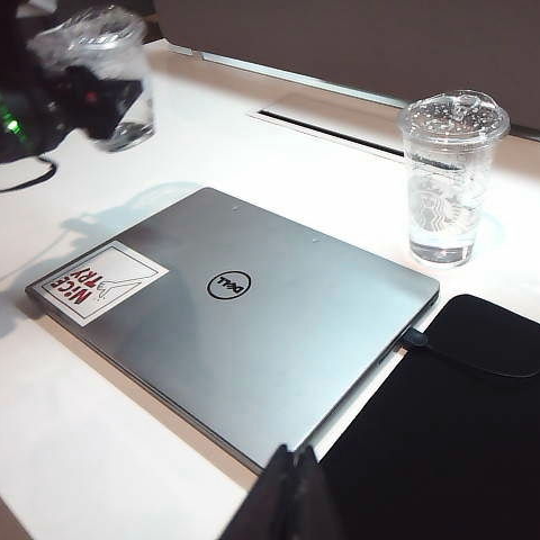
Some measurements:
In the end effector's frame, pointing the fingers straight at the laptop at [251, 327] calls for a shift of 0.076 m left and 0.185 m down.
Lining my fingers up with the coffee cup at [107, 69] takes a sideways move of 0.192 m left.
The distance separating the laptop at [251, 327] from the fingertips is 0.341 m.
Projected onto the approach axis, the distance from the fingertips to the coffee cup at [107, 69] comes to 0.373 m.
